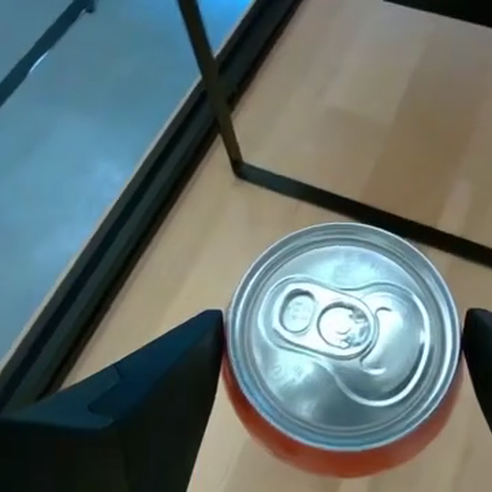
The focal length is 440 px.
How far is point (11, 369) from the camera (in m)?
0.208
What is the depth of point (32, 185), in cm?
129.9
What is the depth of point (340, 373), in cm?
9.9
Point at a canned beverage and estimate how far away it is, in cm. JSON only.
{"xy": [342, 362], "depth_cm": 10.0}
